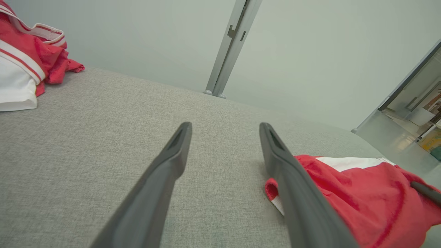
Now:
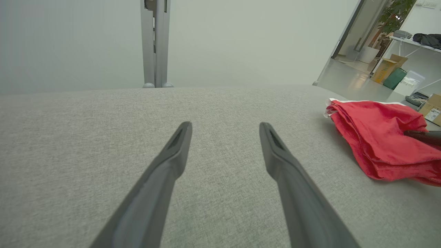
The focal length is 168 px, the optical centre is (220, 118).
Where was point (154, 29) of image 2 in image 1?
[228, 51]
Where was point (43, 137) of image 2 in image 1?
[167, 113]
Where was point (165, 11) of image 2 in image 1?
[241, 40]
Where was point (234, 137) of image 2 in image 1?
hidden
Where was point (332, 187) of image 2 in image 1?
hidden
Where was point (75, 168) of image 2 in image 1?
hidden
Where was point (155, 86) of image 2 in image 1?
[212, 94]
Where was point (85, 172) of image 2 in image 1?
[194, 142]
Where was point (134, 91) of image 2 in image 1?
[212, 97]
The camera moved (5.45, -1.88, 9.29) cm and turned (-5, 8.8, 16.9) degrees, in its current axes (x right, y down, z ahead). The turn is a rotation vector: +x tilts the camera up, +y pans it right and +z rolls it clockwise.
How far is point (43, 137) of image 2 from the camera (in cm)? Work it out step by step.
Match in image 1: (167, 113)
Lens distortion: too large to triangulate
Estimated depth ≈ 16.3 cm
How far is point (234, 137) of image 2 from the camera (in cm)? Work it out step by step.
Match in image 1: hidden, so can't triangulate
Estimated depth ≈ 22.1 cm
